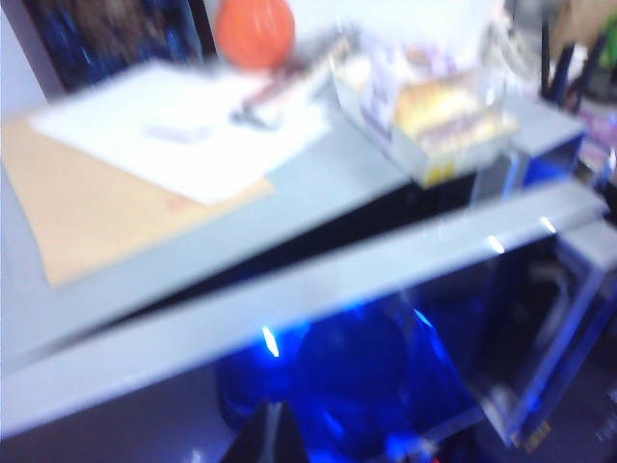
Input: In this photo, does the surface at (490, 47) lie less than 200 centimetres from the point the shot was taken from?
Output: Yes
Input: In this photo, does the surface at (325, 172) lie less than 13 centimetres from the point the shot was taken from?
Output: No
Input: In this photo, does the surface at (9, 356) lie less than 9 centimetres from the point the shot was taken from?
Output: No
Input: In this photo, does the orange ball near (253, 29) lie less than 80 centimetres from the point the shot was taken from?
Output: Yes
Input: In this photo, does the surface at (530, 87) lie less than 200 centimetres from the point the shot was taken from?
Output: Yes
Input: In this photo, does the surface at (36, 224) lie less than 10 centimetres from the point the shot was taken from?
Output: No
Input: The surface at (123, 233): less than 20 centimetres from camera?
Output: No
